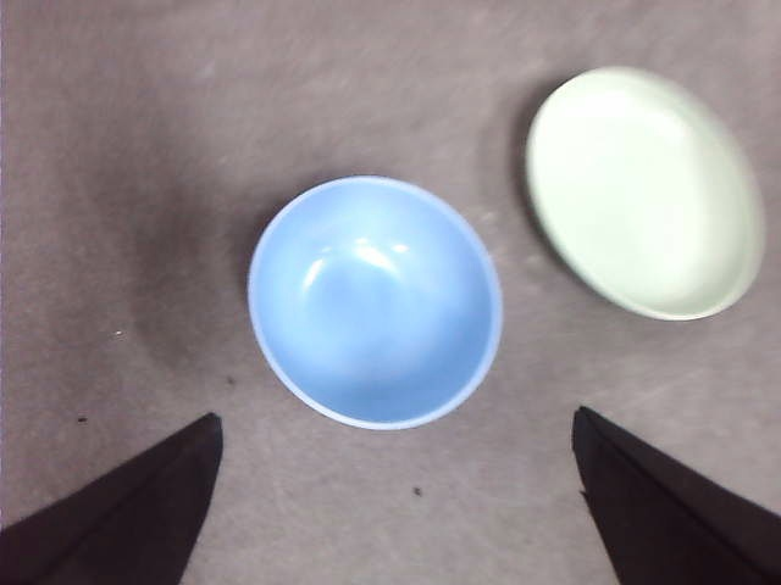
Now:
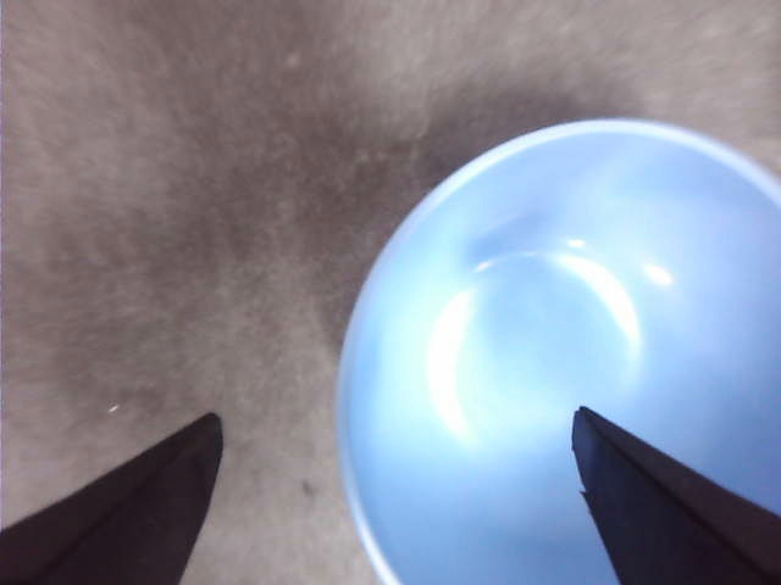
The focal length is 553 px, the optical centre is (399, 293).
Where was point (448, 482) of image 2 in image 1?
[308, 361]
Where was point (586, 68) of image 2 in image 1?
[368, 167]
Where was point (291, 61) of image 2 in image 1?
[215, 163]
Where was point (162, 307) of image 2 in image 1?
[146, 283]
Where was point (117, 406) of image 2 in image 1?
[120, 331]
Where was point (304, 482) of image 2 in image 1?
[228, 377]
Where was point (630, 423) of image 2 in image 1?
[404, 333]
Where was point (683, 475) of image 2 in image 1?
on the gripper
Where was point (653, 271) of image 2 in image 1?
[405, 255]
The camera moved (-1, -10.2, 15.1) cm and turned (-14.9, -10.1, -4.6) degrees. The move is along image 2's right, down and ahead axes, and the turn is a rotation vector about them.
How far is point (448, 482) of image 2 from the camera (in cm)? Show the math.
Match in image 1: (308, 361)
Lens distortion: small
Corrected for the turn = (308, 361) rotated by (14.9, 10.1, 4.6) degrees = (407, 213)
Shift in y = 213 − 482 = -269 px
Pixels from centre = 213 − 293 = -80 px
Depth = (focal length × move down − pixels from centre × move ahead) / shift = (553 × (-10.2) − (-80) × 15.1) / (-269) = (-5640.6 − (-1208)) / (-269) = -4432.6 / (-269) = 16.5 cm
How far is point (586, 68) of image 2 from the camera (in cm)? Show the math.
Match in image 1: (368, 167)
Lens distortion: small
Corrected for the turn = (368, 167) rotated by (14.9, 10.1, 4.6) degrees = (486, 2)
Shift in x = 486 − 586 = -100 px
Pixels from centre = 486 − 399 = 87 px
Depth = (focal length × move right − pixels from centre × move ahead) / shift = (553 × (-1) − 87 × 15.1) / (-100) = (-553 − 1313.7) / (-100) = -1866.7 / (-100) = 18.7 cm
